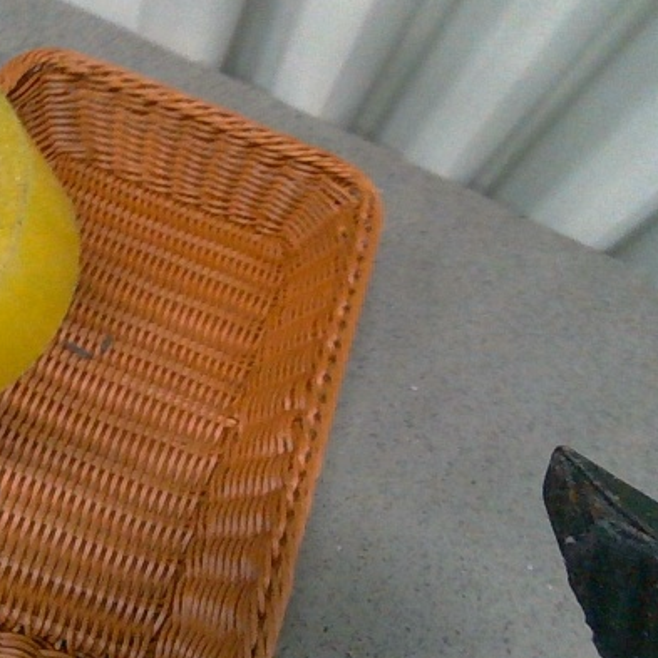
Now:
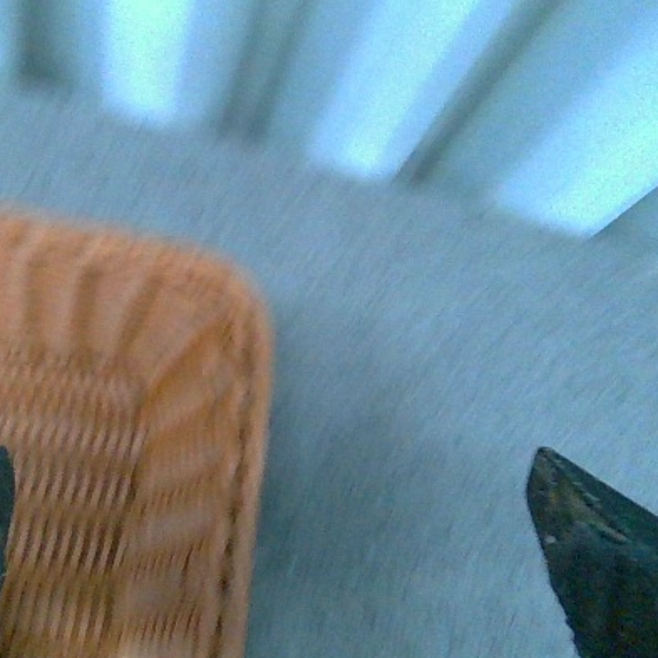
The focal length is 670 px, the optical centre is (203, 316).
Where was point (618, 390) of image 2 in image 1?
[600, 343]
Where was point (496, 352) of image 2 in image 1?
[517, 299]
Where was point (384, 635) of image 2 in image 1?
[417, 431]
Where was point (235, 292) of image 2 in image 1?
[365, 186]
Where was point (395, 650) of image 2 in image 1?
[423, 441]
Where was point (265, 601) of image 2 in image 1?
[344, 390]
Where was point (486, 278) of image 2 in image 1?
[517, 255]
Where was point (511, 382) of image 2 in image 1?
[525, 318]
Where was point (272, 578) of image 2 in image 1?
[350, 379]
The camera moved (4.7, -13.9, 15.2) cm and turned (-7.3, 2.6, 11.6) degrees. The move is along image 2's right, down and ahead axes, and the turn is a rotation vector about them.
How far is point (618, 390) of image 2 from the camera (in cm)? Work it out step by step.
Same point in image 1: (600, 343)
Lens distortion: small
With the camera's turn undone = (600, 343) rotated by (7.3, -2.6, -11.6) degrees = (553, 182)
Parallax in y = 182 - 390 = -208 px
Pixels from centre = 182 - 316 = -134 px
Depth = (focal length * move down - pixels from centre * move ahead) / parallax = (670 * (-13.9) - (-134) * 15.2) / (-208) = (-9313 - (-2036.8)) / (-208) = -7276.2 / (-208) = 35.0 cm
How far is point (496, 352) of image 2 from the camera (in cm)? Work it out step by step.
Same point in image 1: (517, 299)
Lens distortion: small
With the camera's turn undone = (517, 299) rotated by (7.3, -2.6, -11.6) degrees = (468, 155)
Parallax in y = 155 - 352 = -197 px
Pixels from centre = 155 - 316 = -161 px
Depth = (focal length * move down - pixels from centre * move ahead) / parallax = (670 * (-13.9) - (-161) * 15.2) / (-197) = (-9313 - (-2447.2)) / (-197) = -6865.8 / (-197) = 34.9 cm
